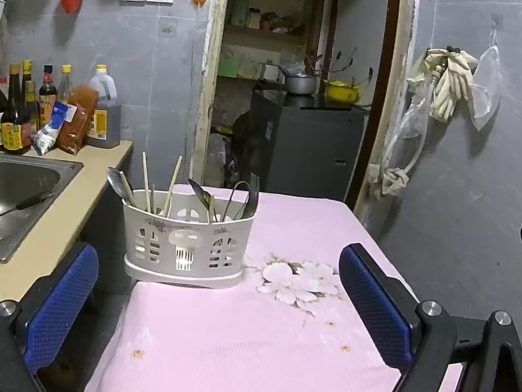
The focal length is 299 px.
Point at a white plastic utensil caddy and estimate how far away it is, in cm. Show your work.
Location: (187, 247)
Opposite edges: (125, 238), (247, 240)
Apparent size = sqrt((247 - 125)**2 + (240 - 238)**2) = 122 px
Physical size ~ 17.5 cm
Depth = focal length * physical size / apparent size = 299 * 17.5 / 122 = 42.9 cm
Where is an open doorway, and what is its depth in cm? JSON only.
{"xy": [300, 94], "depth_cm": 163.2}
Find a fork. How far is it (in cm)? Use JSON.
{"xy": [252, 193], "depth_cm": 41.4}
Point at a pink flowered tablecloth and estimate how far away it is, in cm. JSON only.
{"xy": [248, 346], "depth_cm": 32.9}
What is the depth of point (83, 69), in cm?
87.3
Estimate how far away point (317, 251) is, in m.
0.546
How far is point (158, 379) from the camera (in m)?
0.266
